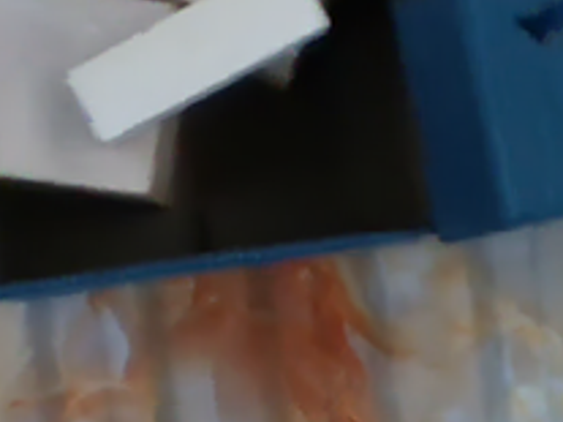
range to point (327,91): 44.6 centimeters
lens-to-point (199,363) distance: 44.1 centimeters
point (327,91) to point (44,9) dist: 10.9 centimeters
